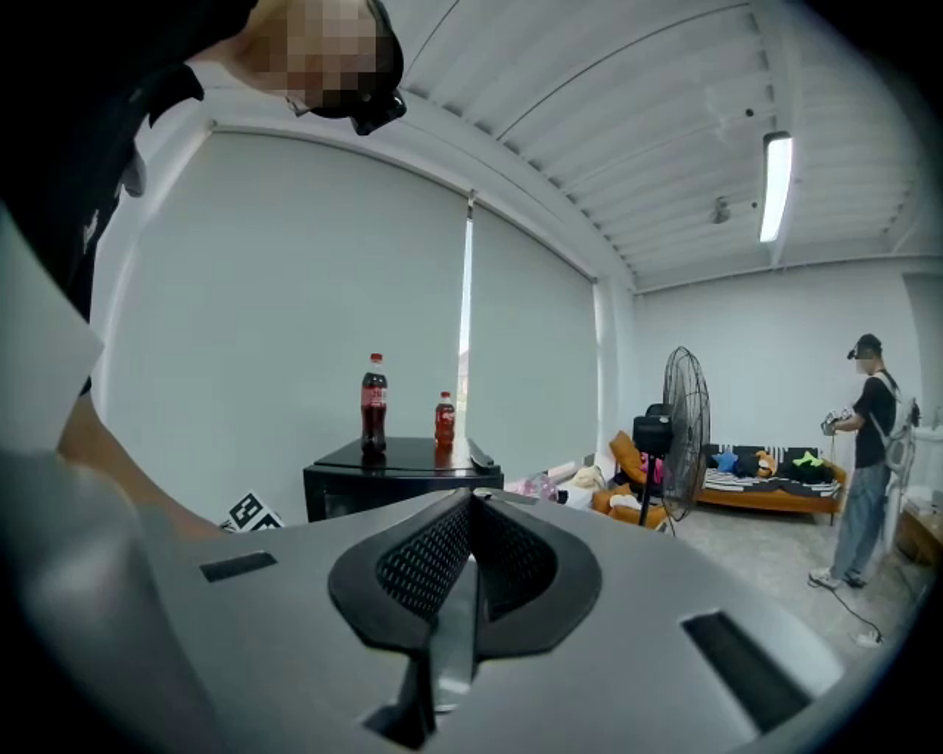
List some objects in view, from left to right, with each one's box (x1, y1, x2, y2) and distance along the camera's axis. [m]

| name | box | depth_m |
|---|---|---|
| red cola bottle | [361, 353, 388, 455] | 0.482 |
| red cola bottle | [435, 392, 455, 449] | 0.646 |

